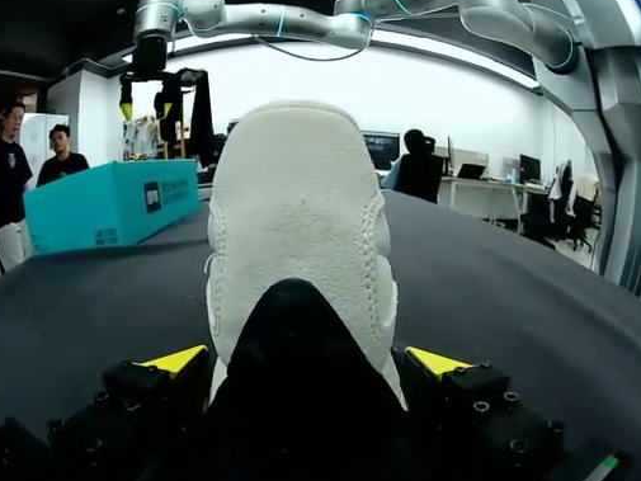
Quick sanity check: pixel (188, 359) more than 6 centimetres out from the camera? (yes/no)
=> Yes
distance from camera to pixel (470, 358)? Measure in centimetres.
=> 12.8 centimetres from the camera.
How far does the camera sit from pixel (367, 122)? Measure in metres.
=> It's roughly 3.016 metres from the lens.
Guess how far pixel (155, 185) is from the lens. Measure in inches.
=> Depth: 17.1 inches.
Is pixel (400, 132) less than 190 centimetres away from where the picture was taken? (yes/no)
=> No
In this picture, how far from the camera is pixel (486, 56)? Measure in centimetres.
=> The depth is 240.3 centimetres.
